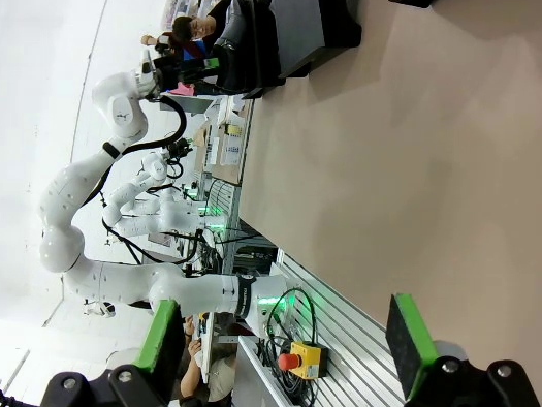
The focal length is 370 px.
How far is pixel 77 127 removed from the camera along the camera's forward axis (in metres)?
4.502

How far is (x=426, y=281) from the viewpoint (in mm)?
356

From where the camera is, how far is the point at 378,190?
46.7cm

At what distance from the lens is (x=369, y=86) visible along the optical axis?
0.515 m

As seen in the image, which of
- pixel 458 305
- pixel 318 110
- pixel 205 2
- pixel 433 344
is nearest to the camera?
pixel 433 344

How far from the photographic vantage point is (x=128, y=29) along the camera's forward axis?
4.710 m

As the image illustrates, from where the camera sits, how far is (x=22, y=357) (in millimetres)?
3350

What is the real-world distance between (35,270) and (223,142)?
371.3cm

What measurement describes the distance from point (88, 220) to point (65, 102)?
1638 millimetres

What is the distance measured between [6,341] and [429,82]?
501.9cm

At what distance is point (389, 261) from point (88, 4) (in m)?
5.760

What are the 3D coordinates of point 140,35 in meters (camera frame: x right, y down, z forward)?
(-1.869, -2.407, 4.779)

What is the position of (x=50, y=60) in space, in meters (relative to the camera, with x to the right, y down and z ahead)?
(-3.079, -1.989, 4.309)

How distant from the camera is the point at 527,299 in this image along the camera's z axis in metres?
0.236

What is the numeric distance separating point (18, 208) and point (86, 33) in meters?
2.607

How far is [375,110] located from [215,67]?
1.838 feet

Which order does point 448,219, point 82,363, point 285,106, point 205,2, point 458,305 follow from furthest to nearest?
point 205,2, point 82,363, point 285,106, point 448,219, point 458,305

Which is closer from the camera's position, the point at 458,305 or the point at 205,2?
the point at 458,305

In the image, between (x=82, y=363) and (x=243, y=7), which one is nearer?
(x=243, y=7)

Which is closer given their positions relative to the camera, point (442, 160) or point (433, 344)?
point (433, 344)

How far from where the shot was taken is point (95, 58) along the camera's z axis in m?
4.557

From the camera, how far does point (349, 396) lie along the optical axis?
68.0cm

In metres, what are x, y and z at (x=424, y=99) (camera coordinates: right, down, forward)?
(0.175, -0.118, 0.391)
